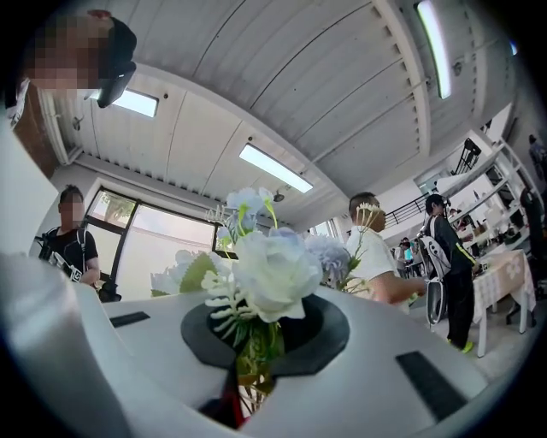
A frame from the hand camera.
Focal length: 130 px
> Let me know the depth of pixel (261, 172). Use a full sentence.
The depth of pixel (261, 172) is 6.9ft.
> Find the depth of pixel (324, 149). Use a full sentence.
As far as I can tell, pixel (324, 149) is 5.8ft from the camera.
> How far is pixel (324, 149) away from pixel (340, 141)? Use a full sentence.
The segment joining pixel (324, 149) and pixel (340, 141) has a length of 0.9ft.
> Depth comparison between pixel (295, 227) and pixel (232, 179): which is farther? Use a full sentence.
Depth comparison of pixel (295, 227) and pixel (232, 179): the farther is pixel (295, 227).
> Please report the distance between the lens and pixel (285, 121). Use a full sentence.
The distance between the camera and pixel (285, 121) comes out to 4.7ft.
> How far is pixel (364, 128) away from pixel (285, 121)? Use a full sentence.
In the real scene, pixel (364, 128) and pixel (285, 121) are separated by 3.9ft, point to point.
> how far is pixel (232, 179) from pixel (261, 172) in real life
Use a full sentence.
From pixel (261, 172) to pixel (232, 179) it is 1.8ft.
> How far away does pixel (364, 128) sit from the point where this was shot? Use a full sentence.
Looking through the camera, pixel (364, 128) is about 4.7ft away.
